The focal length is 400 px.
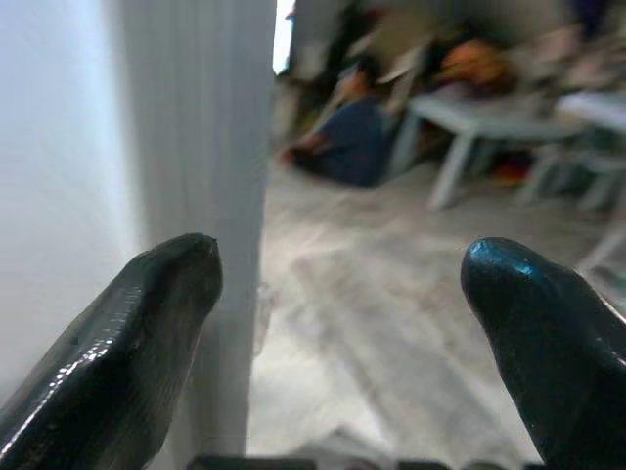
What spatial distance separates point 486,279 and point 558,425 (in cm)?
3.3

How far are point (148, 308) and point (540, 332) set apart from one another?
7.0cm

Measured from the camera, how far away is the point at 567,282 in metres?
0.07

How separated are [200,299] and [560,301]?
7.0 cm

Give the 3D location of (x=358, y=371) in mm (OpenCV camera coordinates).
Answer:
(117, 374, 1090)

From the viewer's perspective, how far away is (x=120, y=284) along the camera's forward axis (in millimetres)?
69

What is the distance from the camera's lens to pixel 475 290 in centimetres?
10.1

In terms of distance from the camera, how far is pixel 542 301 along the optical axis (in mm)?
73

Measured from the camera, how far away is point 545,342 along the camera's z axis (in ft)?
0.24

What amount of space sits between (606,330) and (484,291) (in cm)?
3.1

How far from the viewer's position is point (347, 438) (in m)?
0.95

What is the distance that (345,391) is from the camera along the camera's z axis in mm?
1039

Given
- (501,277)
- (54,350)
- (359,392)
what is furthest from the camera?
(359,392)

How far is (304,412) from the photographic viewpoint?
98.1 cm

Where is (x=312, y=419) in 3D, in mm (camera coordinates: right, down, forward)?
(-8, 450, 971)

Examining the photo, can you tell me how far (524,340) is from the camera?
0.08 metres

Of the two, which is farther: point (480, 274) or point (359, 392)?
point (359, 392)

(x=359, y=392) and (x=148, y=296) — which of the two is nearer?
(x=148, y=296)

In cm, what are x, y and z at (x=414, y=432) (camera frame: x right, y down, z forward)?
(24.1, 48.5, 97.7)

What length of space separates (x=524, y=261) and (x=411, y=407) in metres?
1.06

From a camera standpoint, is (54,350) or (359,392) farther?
(359,392)

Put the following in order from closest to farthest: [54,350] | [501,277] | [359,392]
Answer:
[54,350] < [501,277] < [359,392]
